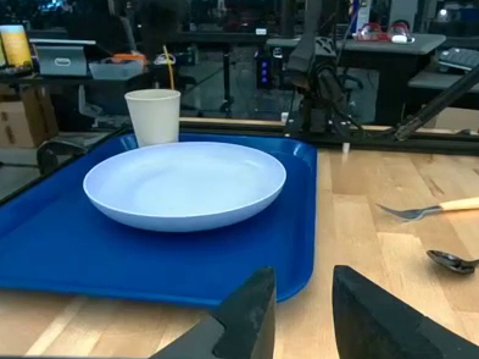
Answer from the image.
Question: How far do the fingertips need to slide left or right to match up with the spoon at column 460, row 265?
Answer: Right 7.0 inches

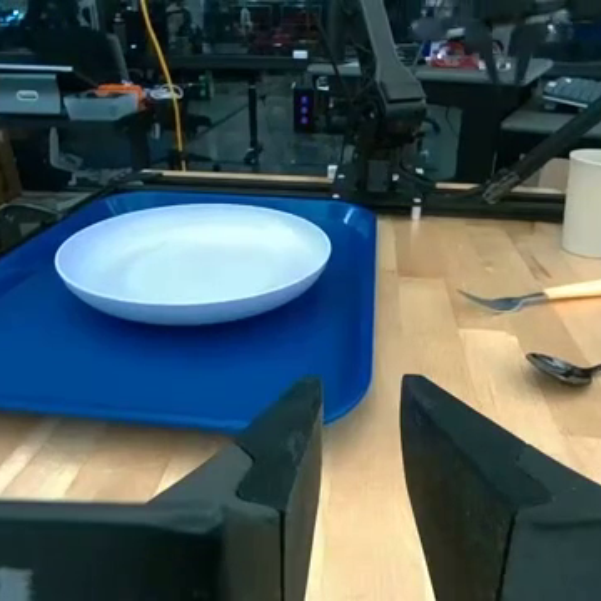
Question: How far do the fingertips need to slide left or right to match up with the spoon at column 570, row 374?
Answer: Right 6.8 inches

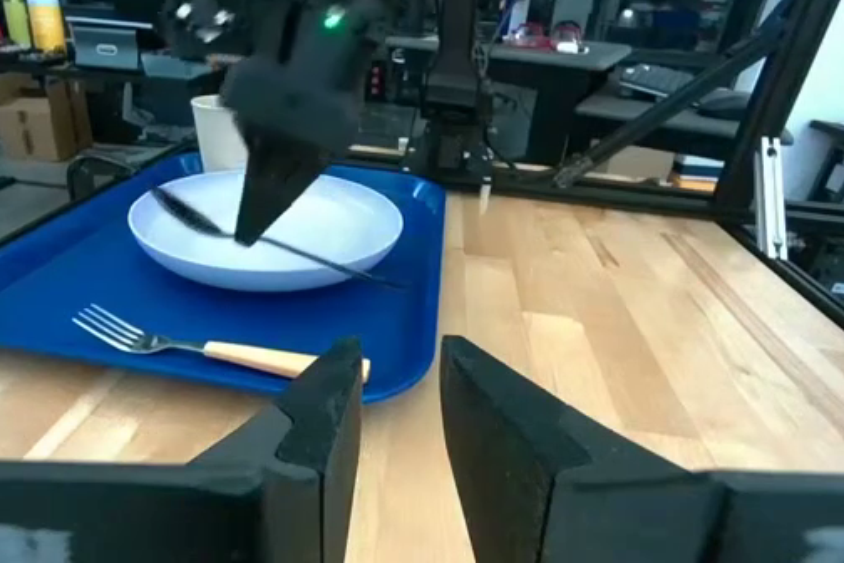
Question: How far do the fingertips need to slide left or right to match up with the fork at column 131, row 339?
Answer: Left 6.4 inches

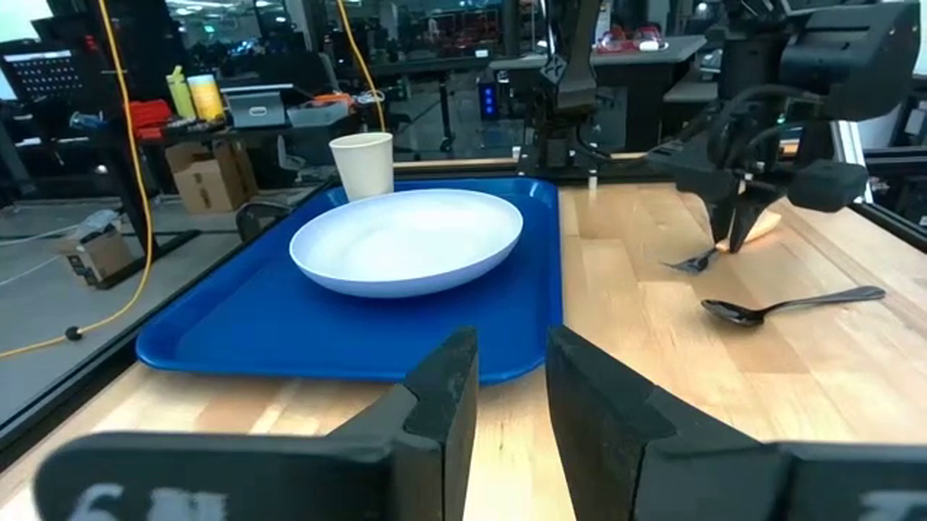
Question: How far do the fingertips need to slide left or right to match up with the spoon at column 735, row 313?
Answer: Right 8.0 inches

